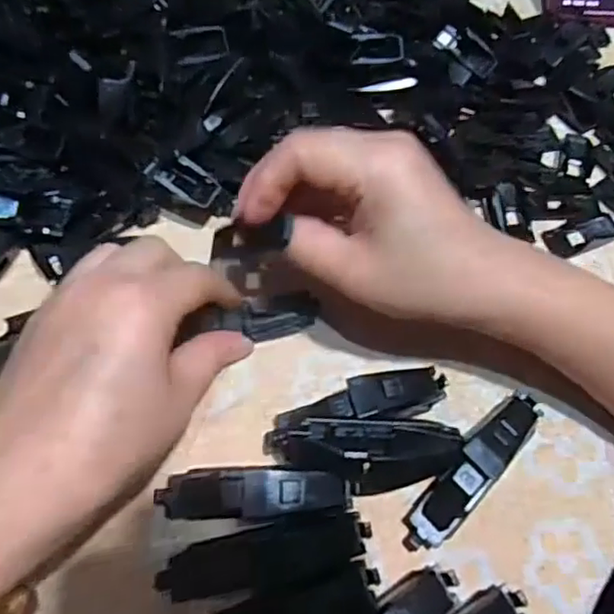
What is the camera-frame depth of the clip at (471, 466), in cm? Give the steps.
Edges: (530, 396), (411, 548)
Actual size parallel to the image plane ≈ 8.3 cm
Size in pixels = sqrt((530 - 411)^2 + (548 - 396)^2) = 193 px
Focal length ≈ 600 px
Depth = focal length * actual size / size in pixels = 600 * 8.3 / 193 = 25.8 cm
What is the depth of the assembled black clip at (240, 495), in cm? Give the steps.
Edges: (153, 495), (349, 495)
Actual size parallel to the image plane ≈ 8.0 cm
Size in pixels = 349 - 153 = 196 px
Depth = focal length * actual size / size in pixels = 600 * 8.0 / 196 = 24.5 cm
